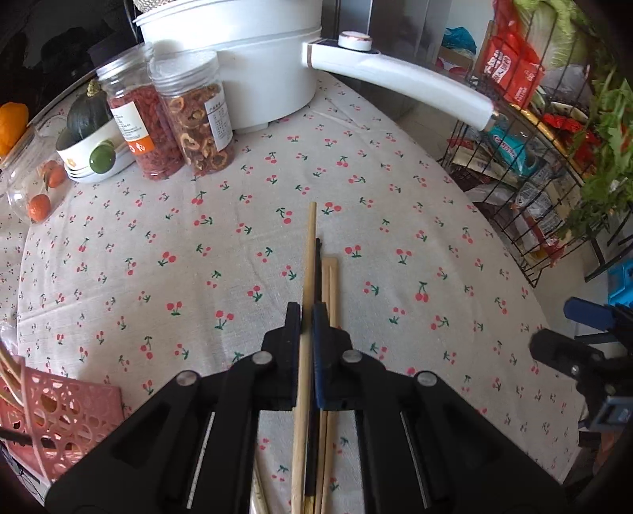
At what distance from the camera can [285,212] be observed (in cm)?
20.9

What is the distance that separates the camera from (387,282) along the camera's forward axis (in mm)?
180

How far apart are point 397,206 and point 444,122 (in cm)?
95.3

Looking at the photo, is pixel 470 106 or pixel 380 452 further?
pixel 470 106

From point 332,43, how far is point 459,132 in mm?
290

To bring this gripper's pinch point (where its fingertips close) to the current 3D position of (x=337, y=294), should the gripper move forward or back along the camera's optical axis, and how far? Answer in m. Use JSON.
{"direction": "forward", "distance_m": 0.043}

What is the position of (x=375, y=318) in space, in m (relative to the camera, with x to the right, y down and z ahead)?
(0.051, 0.050, 0.167)

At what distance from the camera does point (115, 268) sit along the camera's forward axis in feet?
0.575

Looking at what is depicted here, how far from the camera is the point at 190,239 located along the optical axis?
0.633 feet

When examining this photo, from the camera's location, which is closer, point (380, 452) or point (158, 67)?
point (380, 452)

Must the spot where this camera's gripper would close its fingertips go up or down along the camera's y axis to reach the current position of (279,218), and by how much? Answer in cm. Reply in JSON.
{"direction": "up", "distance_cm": 6.1}

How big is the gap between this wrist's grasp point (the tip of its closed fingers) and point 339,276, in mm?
59

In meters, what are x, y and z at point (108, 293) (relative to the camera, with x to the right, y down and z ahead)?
(-0.178, 0.041, 0.163)

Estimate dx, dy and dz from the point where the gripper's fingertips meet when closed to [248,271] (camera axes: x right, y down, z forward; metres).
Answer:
(-0.043, -0.017, 0.052)

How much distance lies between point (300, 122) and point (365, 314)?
23.8cm

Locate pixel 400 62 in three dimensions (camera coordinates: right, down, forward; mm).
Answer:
(94, -185, 175)

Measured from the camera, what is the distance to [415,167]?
0.245 meters

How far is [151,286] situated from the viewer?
171mm

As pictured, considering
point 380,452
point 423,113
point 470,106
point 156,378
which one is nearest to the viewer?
point 380,452

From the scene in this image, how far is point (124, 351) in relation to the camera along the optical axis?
0.142 meters

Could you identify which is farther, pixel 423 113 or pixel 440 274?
pixel 423 113

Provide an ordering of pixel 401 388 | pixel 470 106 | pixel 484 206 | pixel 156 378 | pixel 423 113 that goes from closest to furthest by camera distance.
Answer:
pixel 401 388
pixel 156 378
pixel 470 106
pixel 484 206
pixel 423 113

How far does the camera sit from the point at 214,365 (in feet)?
0.481

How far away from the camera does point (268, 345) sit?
0.089 meters

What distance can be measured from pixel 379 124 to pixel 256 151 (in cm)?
16.7

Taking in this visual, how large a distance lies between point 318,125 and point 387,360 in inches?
10.47

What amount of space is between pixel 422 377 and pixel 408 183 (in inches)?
8.31
